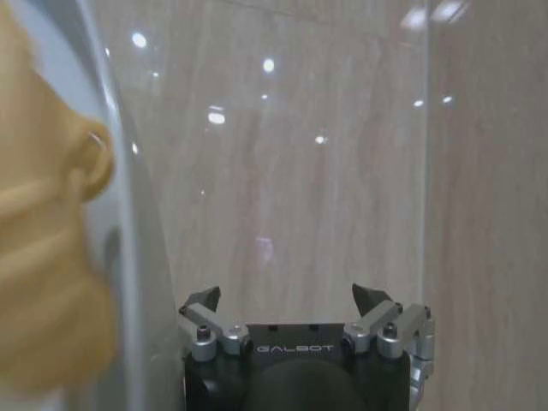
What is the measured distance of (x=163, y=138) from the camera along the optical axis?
1.631 feet

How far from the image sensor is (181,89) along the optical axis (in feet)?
1.671

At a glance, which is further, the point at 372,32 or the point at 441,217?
the point at 372,32

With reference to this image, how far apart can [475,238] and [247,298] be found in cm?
37.8

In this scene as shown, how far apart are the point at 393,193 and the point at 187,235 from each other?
390 millimetres

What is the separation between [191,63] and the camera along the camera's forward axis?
0.516 m

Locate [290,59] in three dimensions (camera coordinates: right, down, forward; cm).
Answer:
(2.8, -21.6, 54.3)

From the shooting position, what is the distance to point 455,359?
442 millimetres

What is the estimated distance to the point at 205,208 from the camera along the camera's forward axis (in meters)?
0.500

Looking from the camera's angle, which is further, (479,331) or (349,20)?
(349,20)

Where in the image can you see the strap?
(43, 215)

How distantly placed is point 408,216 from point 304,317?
250 mm

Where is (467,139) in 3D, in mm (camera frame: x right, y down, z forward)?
(321, -86, 463)

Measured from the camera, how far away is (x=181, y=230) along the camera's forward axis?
0.491 m

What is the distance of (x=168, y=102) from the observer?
1.653 ft

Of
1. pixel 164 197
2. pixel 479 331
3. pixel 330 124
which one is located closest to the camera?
pixel 479 331

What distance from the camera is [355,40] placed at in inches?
22.11

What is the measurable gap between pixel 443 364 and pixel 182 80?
583 mm
